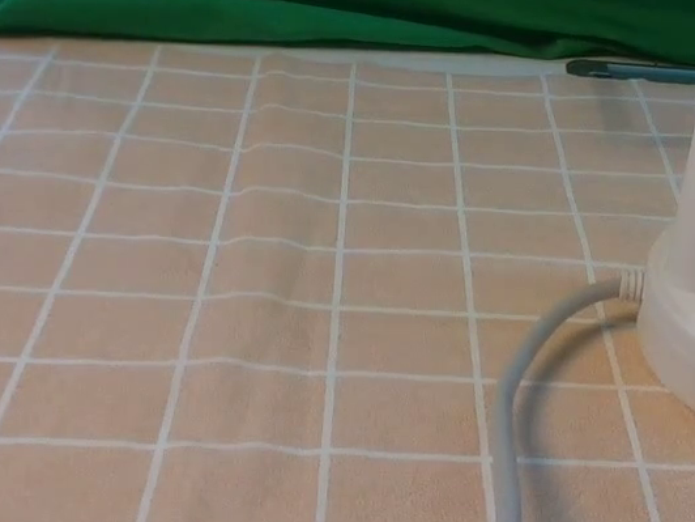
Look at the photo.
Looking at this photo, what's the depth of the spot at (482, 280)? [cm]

46.2

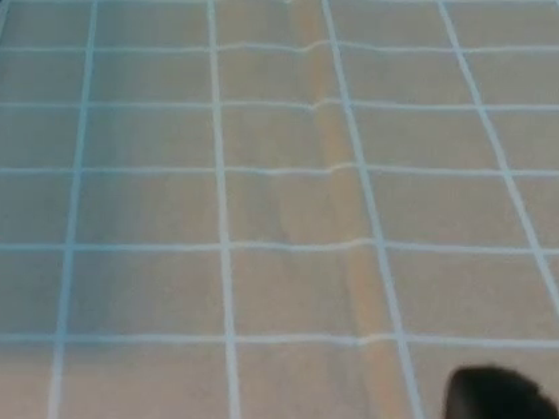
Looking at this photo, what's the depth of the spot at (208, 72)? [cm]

41.8

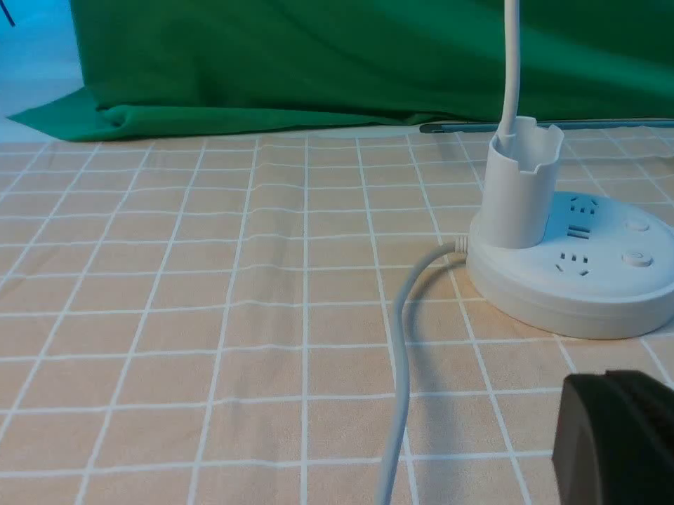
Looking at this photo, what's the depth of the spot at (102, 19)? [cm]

64.5

